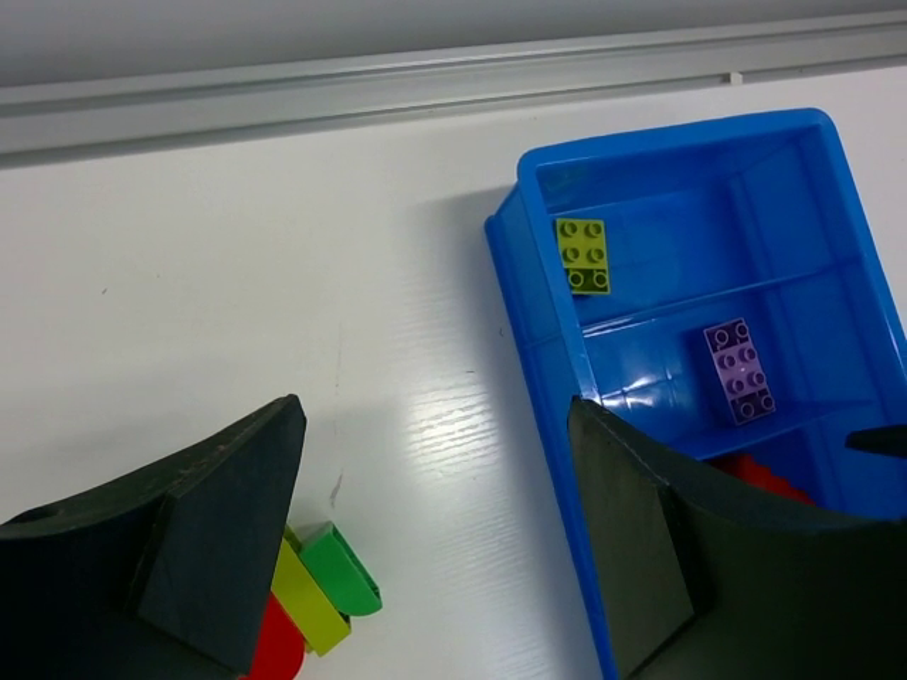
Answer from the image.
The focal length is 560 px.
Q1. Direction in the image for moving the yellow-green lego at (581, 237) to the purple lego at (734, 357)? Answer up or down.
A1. Down.

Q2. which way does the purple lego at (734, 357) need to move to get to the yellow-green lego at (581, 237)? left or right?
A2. Left.

